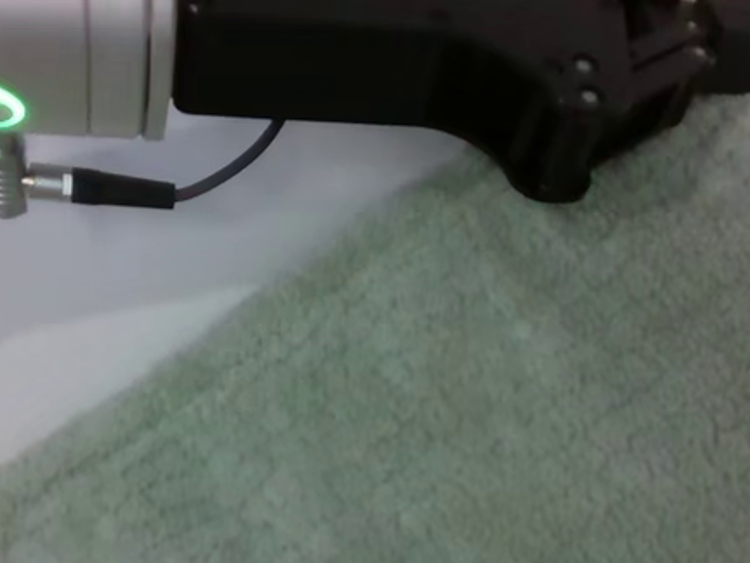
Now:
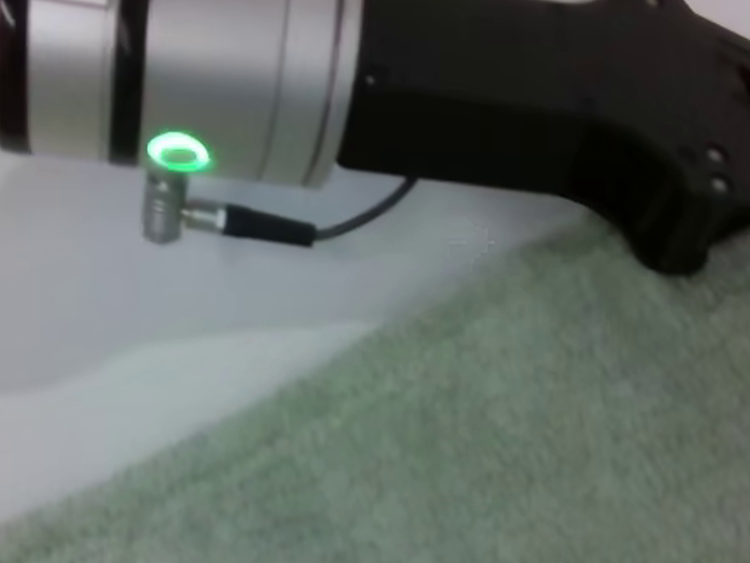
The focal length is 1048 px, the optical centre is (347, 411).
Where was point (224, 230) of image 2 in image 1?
[72, 197]
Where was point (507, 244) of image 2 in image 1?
[390, 186]
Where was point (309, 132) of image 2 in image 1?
[136, 75]
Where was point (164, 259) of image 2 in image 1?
[25, 238]
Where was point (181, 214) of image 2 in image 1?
[23, 183]
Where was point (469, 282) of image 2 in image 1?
[351, 231]
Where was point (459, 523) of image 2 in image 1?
[357, 493]
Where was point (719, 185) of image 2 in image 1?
[590, 97]
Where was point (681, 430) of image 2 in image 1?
[584, 368]
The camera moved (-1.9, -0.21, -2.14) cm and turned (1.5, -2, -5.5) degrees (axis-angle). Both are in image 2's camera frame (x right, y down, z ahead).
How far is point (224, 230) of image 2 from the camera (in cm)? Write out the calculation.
Same point in image 1: (72, 197)
Lens distortion: small
Without the rotation = (72, 197) rotated by (-1.5, 2, 5.5) degrees = (132, 204)
Disparity in x = 132 - 224 = -92 px
Pixels from centre = 132 - 347 = -215 px
Depth = (focal length * move right - pixels from centre * move ahead) / disparity = (1048 * (-1.9) - (-215) * (-2.14)) / (-92) = (-1991.2 - 460.1) / (-92) = -2451.3 / (-92) = 26.6 cm
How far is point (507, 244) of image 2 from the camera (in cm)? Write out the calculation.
Same point in image 1: (390, 186)
Lens distortion: small
Without the rotation = (390, 186) rotated by (-1.5, 2, 5.5) degrees = (446, 221)
Disparity in x = 446 - 507 = -61 px
Pixels from centre = 446 - 347 = 99 px
Depth = (focal length * move right - pixels from centre * move ahead) / disparity = (1048 * (-1.9) - 99 * (-2.14)) / (-61) = (-1991.2 - (-211.86)) / (-61) = -1779.34 / (-61) = 29.2 cm
